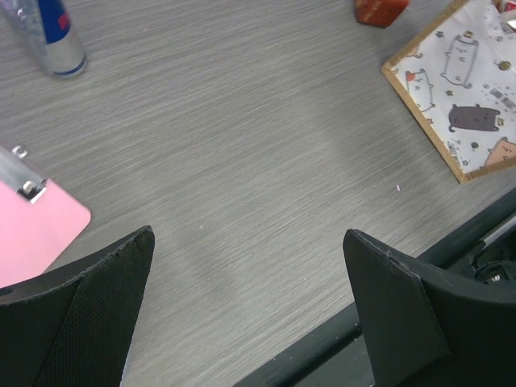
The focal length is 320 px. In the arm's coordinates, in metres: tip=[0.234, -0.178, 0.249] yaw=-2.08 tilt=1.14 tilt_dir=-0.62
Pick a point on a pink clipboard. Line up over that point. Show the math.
Pink clipboard: at (42, 219)
Spot straight below the gripper: (206, 258)
Gap right in the image ≈ -0.176 m
Gap up in the image ≈ 0.037 m
Image right, in the arm's axes = (cos(yaw), sin(yaw)) = (cos(-2.08), sin(-2.08)) = (-0.487, -0.873)
Image up, in the arm's axes = (-sin(yaw), cos(yaw)) = (0.873, -0.487)
Move = gap right · image right + gap up · image up = -0.176 · (-0.487, -0.873) + 0.037 · (0.873, -0.487) = (0.118, 0.136) m
New position = tip + move = (0.234, -0.178) + (0.118, 0.136) = (0.352, -0.042) m
Length of the move = √(0.118² + 0.136²) = 0.180 m
Already lined up (within 0.02 m)? 0.180 ≥ 0.02, so no
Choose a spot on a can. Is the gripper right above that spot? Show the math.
Can: at (42, 22)
Spot straight below the gripper: (206, 258)
Gap right in the image ≈ -0.166 m
Gap up in the image ≈ 0.203 m
Image right, in the arm's axes = (cos(yaw), sin(yaw)) = (cos(-2.08), sin(-2.08)) = (-0.487, -0.873)
Image up, in the arm's axes = (-sin(yaw), cos(yaw)) = (0.873, -0.487)
Move = gap right · image right + gap up · image up = -0.166 · (-0.487, -0.873) + 0.203 · (0.873, -0.487) = (0.258, 0.046) m
New position = tip + move = (0.234, -0.178) + (0.258, 0.046) = (0.492, -0.132) m
Length of the move = √(0.258² + 0.046²) = 0.262 m
Lined up (within 0.02 m)? 0.262 ≥ 0.02, so no
